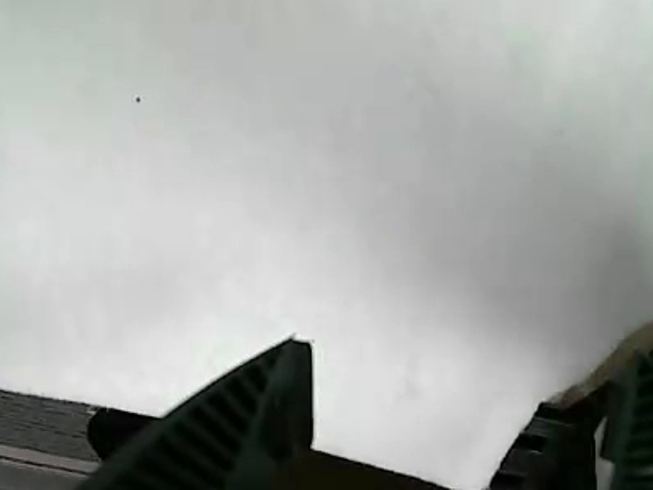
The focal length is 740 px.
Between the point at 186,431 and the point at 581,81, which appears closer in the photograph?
the point at 186,431

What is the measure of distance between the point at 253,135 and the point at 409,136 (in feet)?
0.129

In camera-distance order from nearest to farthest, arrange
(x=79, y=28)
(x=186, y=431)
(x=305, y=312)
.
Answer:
(x=186, y=431)
(x=79, y=28)
(x=305, y=312)

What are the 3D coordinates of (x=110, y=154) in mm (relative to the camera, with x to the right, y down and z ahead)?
(-53, -22, 185)

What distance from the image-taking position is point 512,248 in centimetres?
20.3

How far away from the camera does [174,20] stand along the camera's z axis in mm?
172

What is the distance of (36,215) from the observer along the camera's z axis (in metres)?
0.191

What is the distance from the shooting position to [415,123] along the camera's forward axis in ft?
0.611

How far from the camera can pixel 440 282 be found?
0.207 metres

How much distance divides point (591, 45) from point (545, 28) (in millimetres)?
13

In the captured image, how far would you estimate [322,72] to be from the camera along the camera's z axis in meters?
0.179

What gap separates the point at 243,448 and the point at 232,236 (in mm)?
99

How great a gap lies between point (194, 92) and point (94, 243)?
0.160ft

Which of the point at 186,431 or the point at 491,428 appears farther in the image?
the point at 491,428

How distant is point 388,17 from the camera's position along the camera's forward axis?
0.573ft

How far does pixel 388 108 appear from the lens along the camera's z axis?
0.184m

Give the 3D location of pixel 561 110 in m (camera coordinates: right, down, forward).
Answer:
(0.060, -0.034, 0.187)

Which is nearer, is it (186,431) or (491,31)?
(186,431)

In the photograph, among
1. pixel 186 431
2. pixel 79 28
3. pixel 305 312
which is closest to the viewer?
pixel 186 431

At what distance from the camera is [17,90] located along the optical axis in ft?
0.582

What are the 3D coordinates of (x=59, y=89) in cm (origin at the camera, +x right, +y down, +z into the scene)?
(-6.3, -3.7, 17.8)

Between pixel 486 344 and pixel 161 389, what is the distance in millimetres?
96

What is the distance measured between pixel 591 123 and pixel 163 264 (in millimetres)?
118
